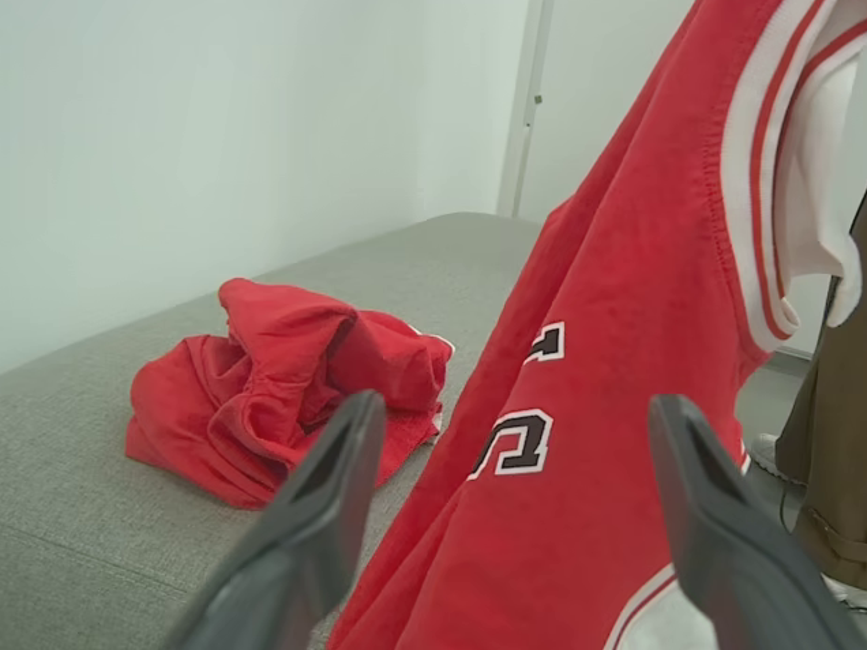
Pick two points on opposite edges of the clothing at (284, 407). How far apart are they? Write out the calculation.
Actual span ~ 12.6 cm
Endpoints: (255, 507), (318, 295)
Span in the image = sqrt((318 - 255)**2 + (507 - 295)**2) = 221 px
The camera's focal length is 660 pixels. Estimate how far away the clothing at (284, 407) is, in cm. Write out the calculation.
Distance from the camera = focal length * actual span / span in the image = 660 * 12.6 / 221 = 37.6 cm
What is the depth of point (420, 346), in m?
0.417
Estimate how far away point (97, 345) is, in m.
0.527
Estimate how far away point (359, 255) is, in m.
0.914
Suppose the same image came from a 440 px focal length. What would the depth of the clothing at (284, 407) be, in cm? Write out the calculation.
Distance from the camera = focal length * actual span / span in the image = 440 * 12.6 / 221 = 25.1 cm
